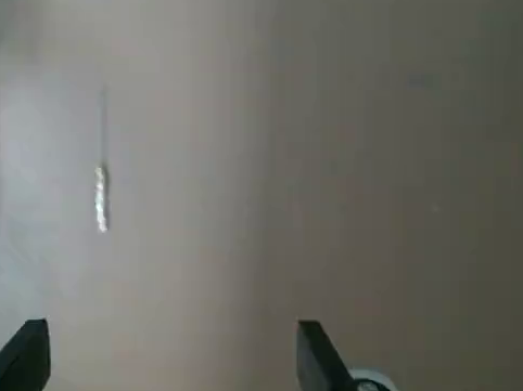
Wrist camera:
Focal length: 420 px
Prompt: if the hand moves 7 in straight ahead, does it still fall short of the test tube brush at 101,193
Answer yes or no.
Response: Yes

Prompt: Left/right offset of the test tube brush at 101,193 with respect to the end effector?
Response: 12.9 cm to the left

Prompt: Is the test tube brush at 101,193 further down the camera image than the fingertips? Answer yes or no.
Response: No

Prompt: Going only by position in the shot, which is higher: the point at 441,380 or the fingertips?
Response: The fingertips

